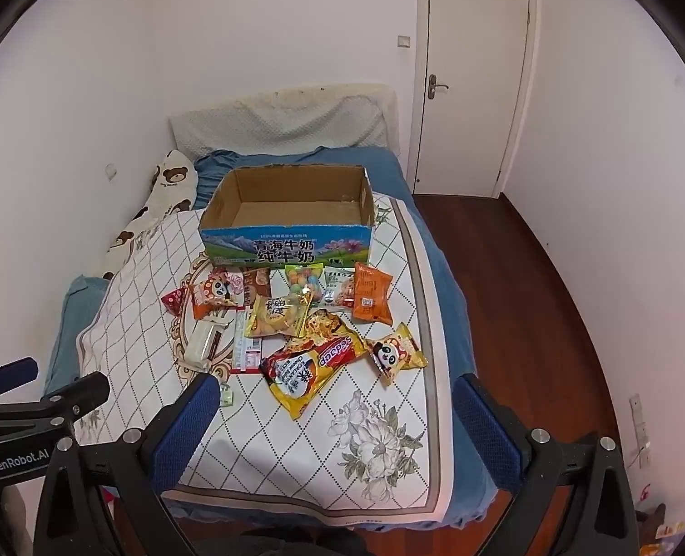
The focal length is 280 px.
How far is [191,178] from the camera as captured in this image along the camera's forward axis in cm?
137.7

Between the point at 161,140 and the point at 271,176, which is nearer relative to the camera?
the point at 271,176

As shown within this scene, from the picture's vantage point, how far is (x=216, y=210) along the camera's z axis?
563mm

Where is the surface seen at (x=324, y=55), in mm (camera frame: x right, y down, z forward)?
(-90, -1309, 1252)

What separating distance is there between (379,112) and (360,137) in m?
0.206

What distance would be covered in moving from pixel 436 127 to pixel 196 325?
71.90 inches

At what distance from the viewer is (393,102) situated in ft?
4.737

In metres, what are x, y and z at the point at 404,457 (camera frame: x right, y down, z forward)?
(0.095, 0.262, 0.343)

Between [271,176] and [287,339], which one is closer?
[287,339]

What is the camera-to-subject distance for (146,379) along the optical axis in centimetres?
41.7

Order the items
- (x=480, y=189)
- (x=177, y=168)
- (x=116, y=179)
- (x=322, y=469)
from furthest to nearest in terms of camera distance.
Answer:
(x=480, y=189)
(x=177, y=168)
(x=116, y=179)
(x=322, y=469)

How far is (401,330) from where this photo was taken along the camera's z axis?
45.9 centimetres

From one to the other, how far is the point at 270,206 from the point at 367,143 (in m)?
1.227

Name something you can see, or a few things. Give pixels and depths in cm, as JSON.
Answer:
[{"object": "open cardboard milk box", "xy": [288, 214], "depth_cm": 64.6}, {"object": "white door", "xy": [470, 91], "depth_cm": 137.9}]

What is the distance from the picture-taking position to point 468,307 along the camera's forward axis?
1.403 metres

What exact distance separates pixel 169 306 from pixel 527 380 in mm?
1507

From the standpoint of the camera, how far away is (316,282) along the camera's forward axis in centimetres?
52.7

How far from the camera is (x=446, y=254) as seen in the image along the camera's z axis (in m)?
1.632
